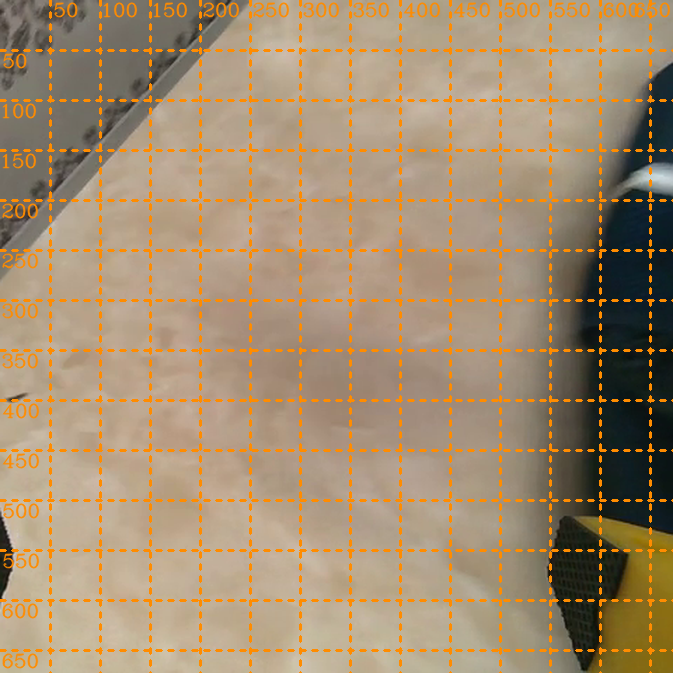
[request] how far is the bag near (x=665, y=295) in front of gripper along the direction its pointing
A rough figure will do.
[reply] 0.14 m
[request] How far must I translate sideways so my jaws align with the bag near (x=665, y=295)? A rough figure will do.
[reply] right by 0.16 m
